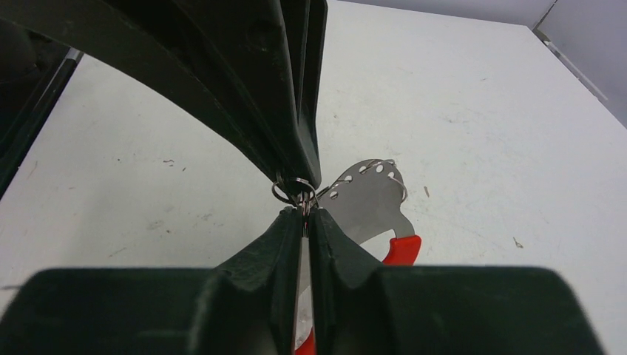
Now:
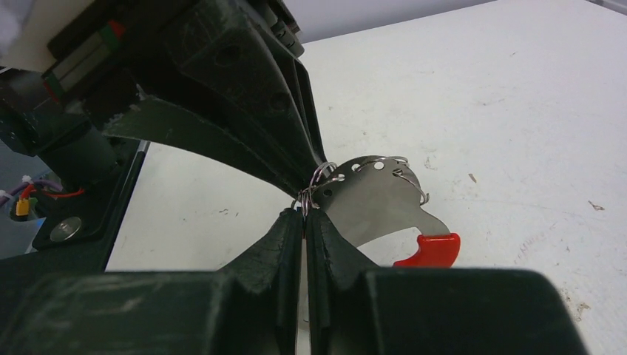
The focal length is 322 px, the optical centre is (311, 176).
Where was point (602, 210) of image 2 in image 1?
[521, 248]
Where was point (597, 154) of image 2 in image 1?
[528, 196]
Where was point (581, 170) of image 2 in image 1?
[514, 208]
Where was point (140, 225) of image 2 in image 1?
[58, 153]
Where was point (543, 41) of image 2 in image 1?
[510, 76]
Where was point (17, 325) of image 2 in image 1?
on the gripper
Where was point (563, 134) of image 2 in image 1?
[507, 170]
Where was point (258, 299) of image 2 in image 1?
on the gripper
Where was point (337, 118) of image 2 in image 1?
hidden
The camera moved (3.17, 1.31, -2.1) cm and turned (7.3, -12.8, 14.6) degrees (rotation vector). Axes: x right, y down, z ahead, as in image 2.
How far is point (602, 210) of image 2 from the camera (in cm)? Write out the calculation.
Same point in image 1: (521, 248)
Lens distortion: small
Corrected for the turn = (521, 248) rotated by (-7.3, 12.8, -14.6) degrees = (674, 232)
Parallax in x = 674 - 602 = 72 px
Pixels from centre = 674 - 311 = 363 px
Depth = (focal length * move right - pixels from centre * move ahead) / parallax = (322 * 3.17 - 363 * (-2.1)) / 72 = (1020.74 - (-762.3)) / 72 = 1783.04 / 72 = 24.8 cm
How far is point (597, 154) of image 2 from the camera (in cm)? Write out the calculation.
Same point in image 1: (528, 196)
Lens distortion: small
Corrected for the turn = (528, 196) rotated by (-7.3, 12.8, -14.6) degrees = (658, 168)
Parallax in x = 658 - 597 = 61 px
Pixels from centre = 658 - 311 = 347 px
Depth = (focal length * move right - pixels from centre * move ahead) / parallax = (322 * 3.17 - 347 * (-2.1)) / 61 = (1020.74 - (-728.7)) / 61 = 1749.44 / 61 = 28.7 cm
